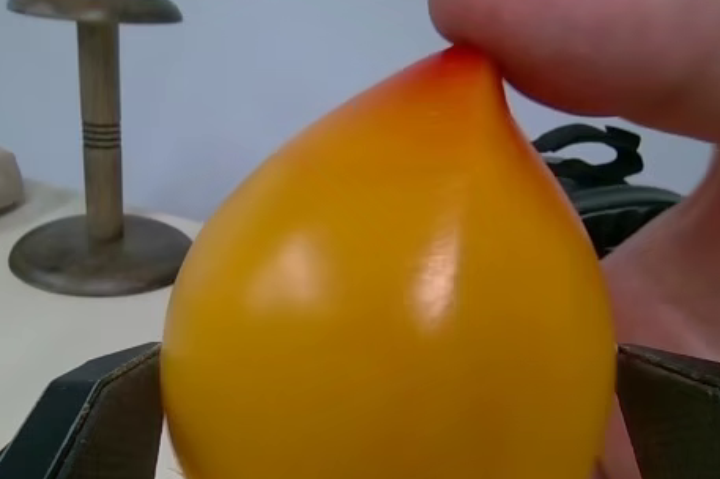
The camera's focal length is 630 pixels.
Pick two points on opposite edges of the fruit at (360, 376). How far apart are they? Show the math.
Actual size: about 6.8 cm
Opposite edges: (185, 475), (591, 246)
Size in pixels = sqrt((591 - 185)^2 + (475 - 246)^2) = 466 px
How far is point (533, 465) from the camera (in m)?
0.08
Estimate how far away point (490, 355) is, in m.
0.08
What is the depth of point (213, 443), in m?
0.09
